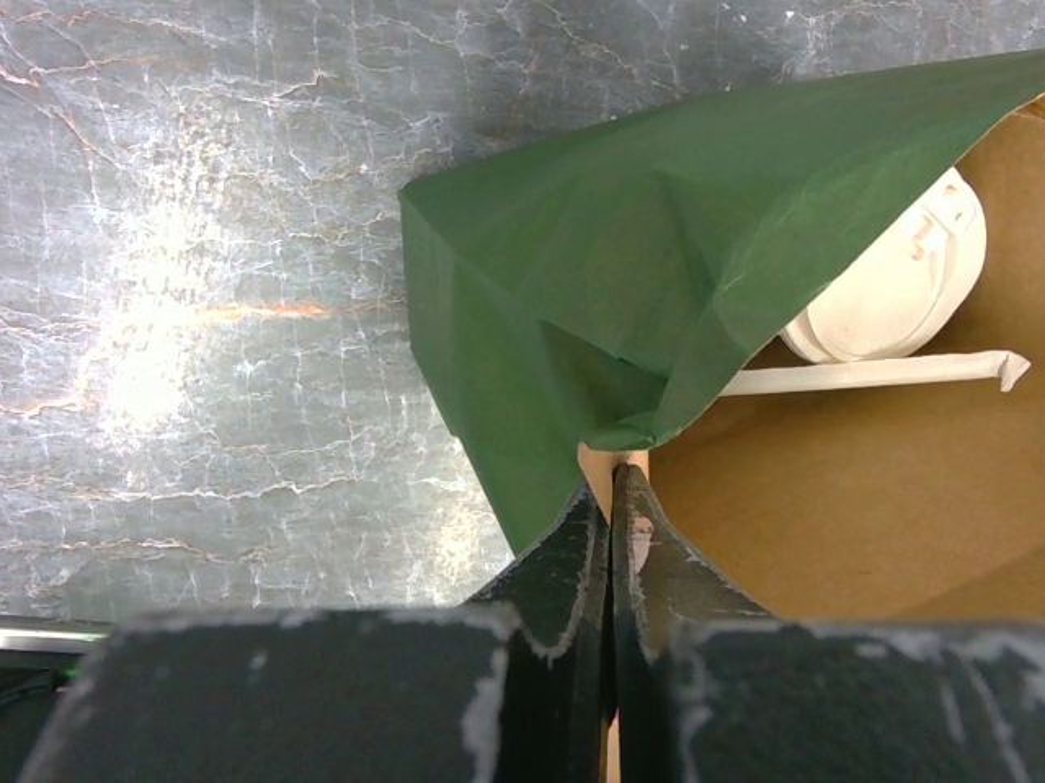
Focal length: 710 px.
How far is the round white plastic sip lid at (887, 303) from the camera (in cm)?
26.0
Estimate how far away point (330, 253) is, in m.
0.305
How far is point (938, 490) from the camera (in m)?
0.238
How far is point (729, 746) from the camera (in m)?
0.030
